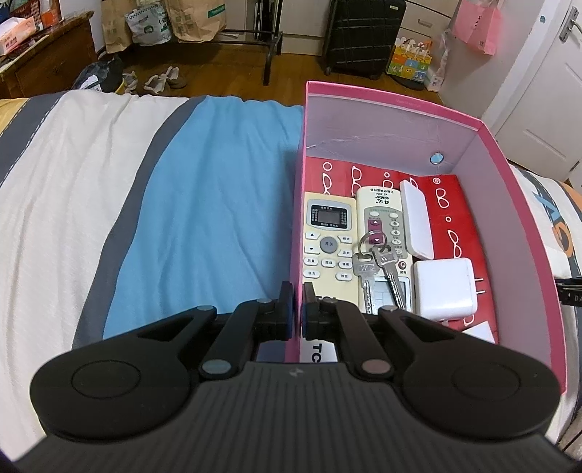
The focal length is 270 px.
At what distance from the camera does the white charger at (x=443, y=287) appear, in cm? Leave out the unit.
20.1
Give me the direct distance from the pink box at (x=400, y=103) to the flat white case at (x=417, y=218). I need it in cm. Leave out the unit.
11.6
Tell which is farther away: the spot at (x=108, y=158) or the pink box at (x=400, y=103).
spot at (x=108, y=158)
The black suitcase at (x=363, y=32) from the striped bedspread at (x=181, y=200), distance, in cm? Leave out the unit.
132.6
